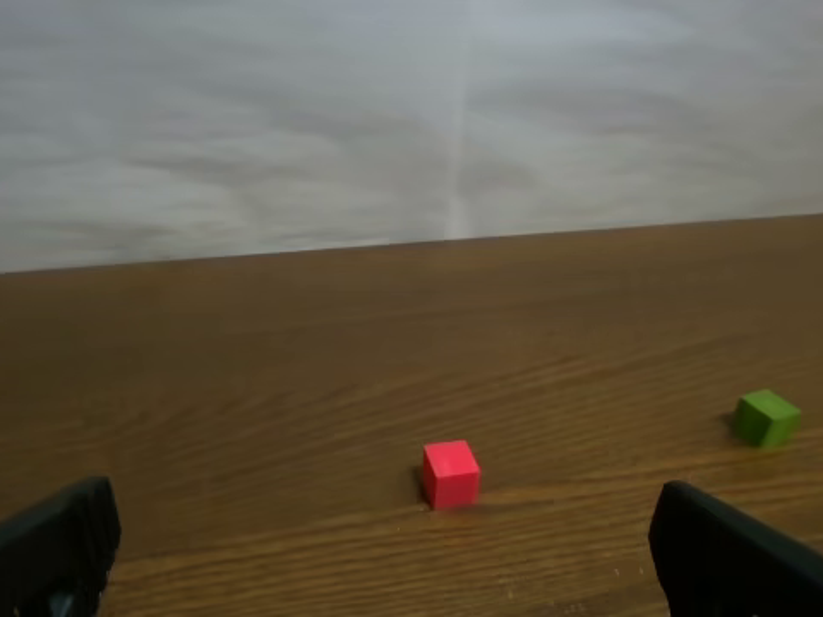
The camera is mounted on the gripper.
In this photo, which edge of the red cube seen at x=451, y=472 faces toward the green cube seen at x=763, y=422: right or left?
Right.
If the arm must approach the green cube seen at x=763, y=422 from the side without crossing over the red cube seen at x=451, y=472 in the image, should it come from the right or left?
Right.
